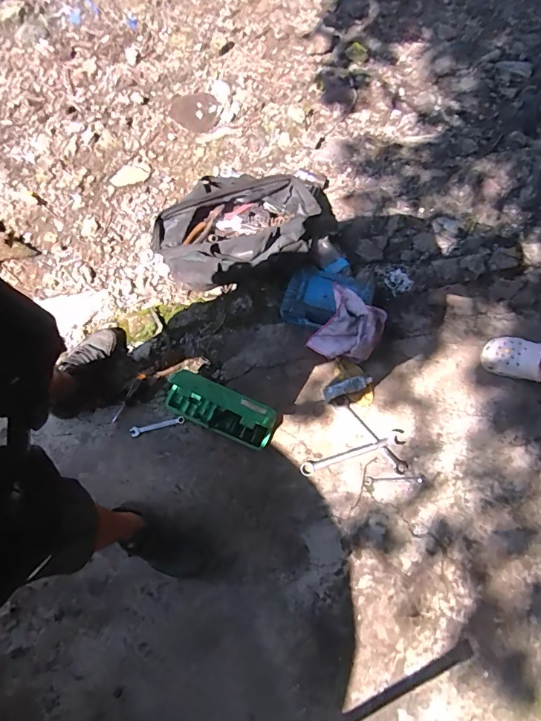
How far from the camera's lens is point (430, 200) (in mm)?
1390

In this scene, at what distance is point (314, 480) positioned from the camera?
43.85 inches

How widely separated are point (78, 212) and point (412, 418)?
1.211 metres

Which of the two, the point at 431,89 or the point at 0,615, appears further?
the point at 431,89

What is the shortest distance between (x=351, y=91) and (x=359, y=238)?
0.591 m

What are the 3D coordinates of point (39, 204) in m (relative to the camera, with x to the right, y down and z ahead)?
(-0.749, -0.506, 1.381)

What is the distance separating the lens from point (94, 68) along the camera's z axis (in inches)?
60.93

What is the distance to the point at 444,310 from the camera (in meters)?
1.236

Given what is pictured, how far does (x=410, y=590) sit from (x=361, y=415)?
0.443 m

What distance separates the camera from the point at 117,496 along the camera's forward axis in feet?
3.587

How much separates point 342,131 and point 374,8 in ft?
1.984

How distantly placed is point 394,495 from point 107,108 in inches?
61.92

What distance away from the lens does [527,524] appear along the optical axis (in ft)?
3.574

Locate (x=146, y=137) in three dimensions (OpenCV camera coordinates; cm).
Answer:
(-42.1, -75.8, 145.2)

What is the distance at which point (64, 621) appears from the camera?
40.53 inches

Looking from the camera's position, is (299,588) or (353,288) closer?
(299,588)

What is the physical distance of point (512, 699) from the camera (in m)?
0.999

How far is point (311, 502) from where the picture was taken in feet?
3.600

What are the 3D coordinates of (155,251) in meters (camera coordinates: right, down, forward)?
(-0.353, -0.335, 1.312)

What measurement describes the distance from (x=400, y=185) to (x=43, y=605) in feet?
5.164
